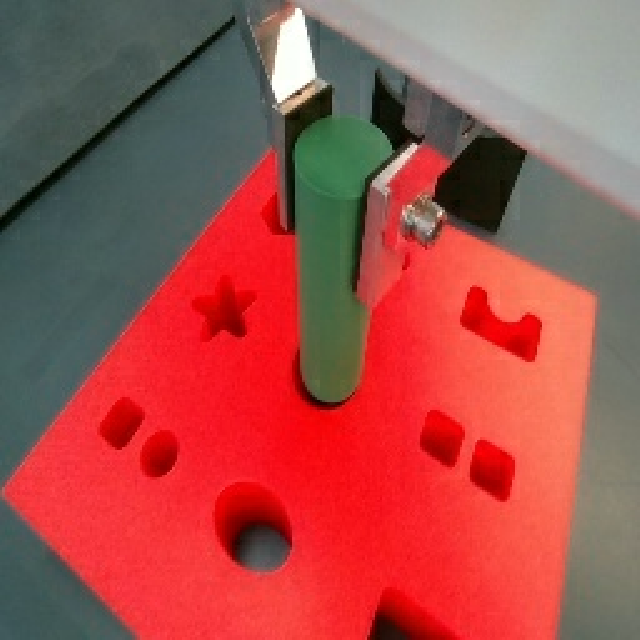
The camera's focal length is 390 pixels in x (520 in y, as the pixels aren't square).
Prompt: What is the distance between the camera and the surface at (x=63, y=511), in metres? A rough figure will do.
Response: 0.17 metres

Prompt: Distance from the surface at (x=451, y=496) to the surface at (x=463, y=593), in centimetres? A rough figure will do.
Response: 3 centimetres

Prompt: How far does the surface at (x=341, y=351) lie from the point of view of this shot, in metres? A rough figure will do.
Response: 0.16 metres

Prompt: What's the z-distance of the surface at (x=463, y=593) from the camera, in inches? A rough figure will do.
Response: 6 inches

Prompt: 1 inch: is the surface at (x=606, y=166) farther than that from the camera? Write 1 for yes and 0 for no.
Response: 1

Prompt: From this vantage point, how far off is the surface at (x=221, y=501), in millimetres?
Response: 177 millimetres

